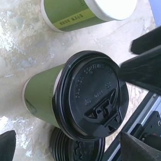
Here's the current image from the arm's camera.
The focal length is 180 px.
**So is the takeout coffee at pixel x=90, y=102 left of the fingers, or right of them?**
right

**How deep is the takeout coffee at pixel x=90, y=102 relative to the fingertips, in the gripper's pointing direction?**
about 3.4 cm

